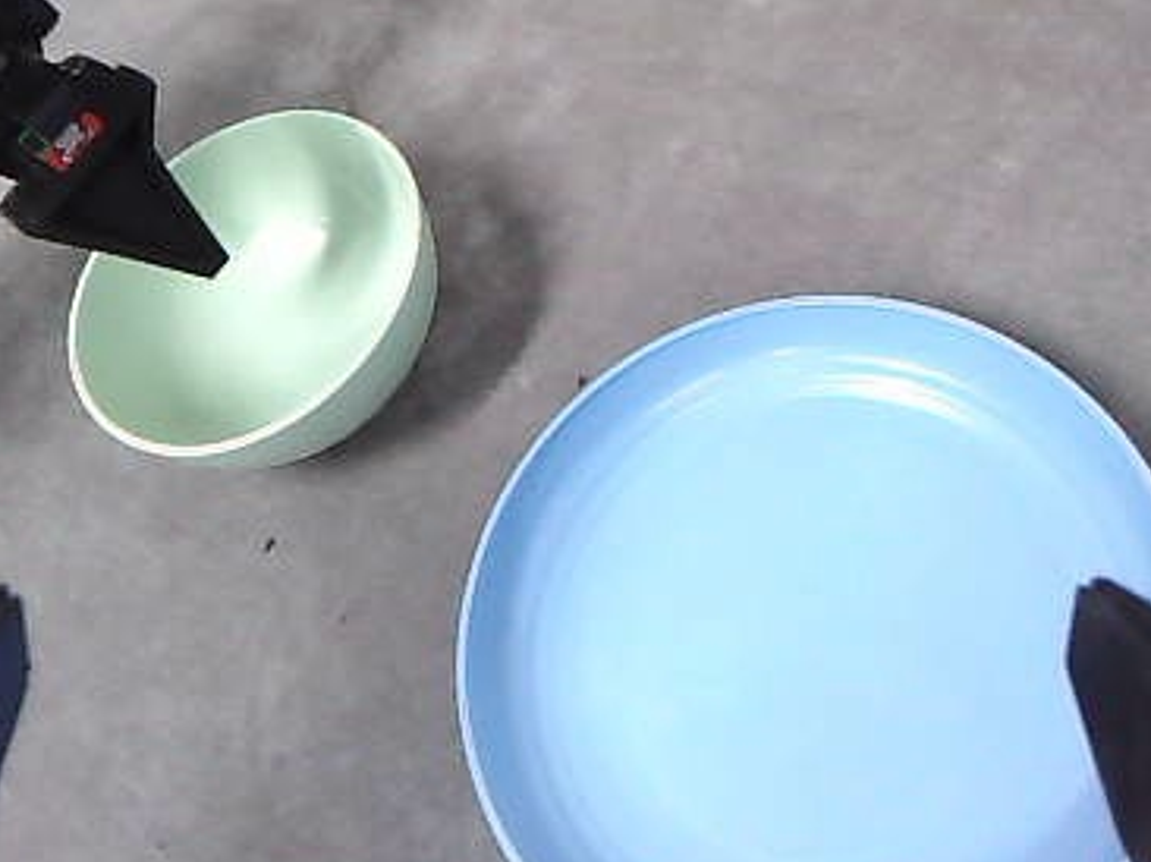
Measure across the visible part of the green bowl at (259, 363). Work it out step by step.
Actual size ≈ 13.2 cm
Edges: (137, 445), (395, 148)
Size in pixels = √((395 − 137)² + (445 − 148)²) = 393 px
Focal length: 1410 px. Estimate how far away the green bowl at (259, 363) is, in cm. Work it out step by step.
Distance = focal length × actual size ÷ size in pixels = 1410 × 13.2 ÷ 393 = 47.4 cm
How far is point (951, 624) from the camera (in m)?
0.389
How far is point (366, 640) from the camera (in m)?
0.453
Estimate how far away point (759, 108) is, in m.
0.506
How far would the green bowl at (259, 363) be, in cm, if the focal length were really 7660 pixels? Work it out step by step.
Distance = focal length × actual size ÷ size in pixels = 7660 × 13.2 ÷ 393 = 257.3 cm
